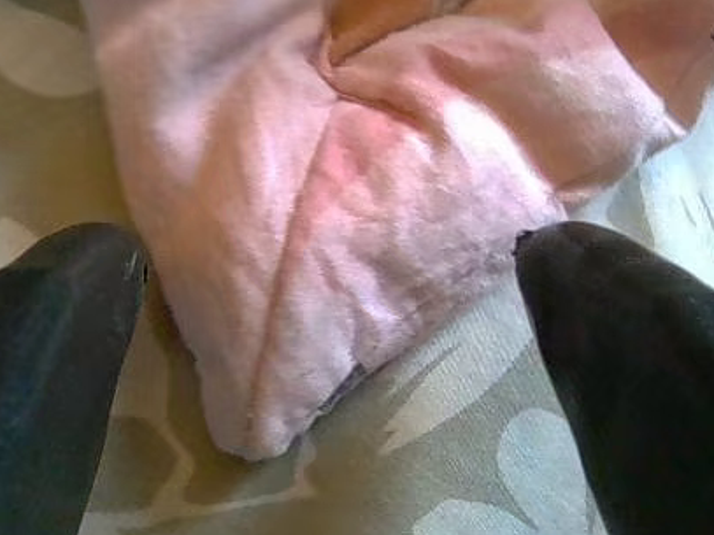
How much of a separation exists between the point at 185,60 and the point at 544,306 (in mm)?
61

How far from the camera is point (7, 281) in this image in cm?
7.5

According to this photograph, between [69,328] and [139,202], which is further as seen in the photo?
[139,202]

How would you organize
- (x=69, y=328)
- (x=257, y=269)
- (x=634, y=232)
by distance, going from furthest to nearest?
(x=634, y=232)
(x=257, y=269)
(x=69, y=328)

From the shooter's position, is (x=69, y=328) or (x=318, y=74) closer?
(x=69, y=328)

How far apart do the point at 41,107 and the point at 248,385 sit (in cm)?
5.5

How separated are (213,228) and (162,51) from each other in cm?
2.5

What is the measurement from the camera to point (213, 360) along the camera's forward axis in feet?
0.310

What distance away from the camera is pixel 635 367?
0.076 m

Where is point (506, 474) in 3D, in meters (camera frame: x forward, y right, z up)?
(0.114, 0.023, -0.032)

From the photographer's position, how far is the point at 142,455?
0.104 meters

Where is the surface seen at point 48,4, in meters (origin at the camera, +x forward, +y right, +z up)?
(0.109, -0.051, 0.044)

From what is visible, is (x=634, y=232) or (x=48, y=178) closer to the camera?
(x=48, y=178)

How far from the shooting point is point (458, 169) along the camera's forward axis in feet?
0.316

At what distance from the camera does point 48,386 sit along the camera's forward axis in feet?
0.206

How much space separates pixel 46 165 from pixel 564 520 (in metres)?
0.098

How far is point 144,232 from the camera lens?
9.8cm

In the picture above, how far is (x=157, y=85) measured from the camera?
9.1 cm

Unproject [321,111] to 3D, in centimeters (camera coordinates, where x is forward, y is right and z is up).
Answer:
(9.9, -0.5, 2.2)

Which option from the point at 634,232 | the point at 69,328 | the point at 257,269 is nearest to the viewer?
the point at 69,328

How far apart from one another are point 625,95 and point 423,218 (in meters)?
0.038

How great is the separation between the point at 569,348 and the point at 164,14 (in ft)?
0.231

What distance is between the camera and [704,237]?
0.132 meters
